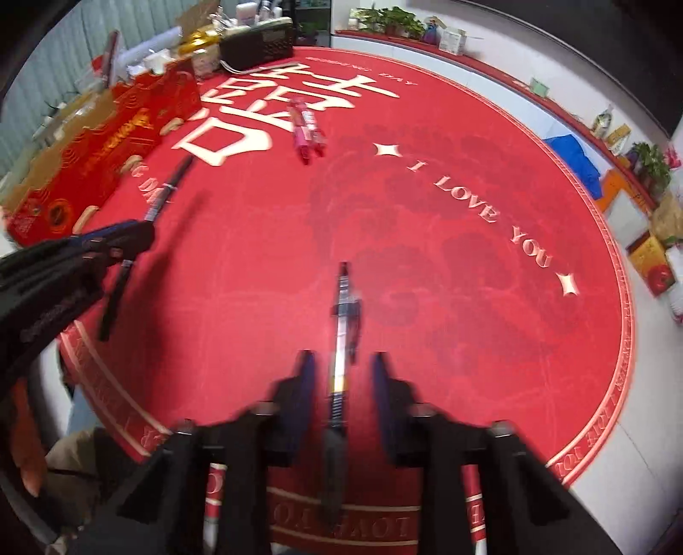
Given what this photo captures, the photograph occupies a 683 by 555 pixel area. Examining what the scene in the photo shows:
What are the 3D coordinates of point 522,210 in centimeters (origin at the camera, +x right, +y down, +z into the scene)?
(16.1, -7.4, 18.9)

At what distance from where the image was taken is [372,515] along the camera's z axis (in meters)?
0.09

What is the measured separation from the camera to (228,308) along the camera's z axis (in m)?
0.14

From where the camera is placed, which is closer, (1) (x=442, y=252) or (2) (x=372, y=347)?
(2) (x=372, y=347)

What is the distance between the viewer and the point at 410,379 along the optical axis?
0.13 m

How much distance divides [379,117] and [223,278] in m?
0.23

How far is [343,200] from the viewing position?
179mm

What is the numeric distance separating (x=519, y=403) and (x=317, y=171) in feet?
0.71

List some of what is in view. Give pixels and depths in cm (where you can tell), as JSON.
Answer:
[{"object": "red fruit box", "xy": [107, 137]}, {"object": "pink pens", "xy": [307, 128], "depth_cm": 20.9}, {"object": "clear pen", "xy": [340, 342]}]

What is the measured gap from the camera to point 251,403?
11.8 cm

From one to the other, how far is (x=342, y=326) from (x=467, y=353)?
7.2cm

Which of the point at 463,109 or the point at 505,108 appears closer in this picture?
the point at 463,109

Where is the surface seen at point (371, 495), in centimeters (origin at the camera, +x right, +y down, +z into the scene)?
(1.3, 9.9, 10.0)

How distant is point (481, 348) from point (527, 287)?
0.06m

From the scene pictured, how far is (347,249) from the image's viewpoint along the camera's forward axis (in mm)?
160

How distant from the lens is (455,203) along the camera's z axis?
0.604ft

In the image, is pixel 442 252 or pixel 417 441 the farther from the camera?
pixel 442 252

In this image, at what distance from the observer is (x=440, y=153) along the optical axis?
0.21m
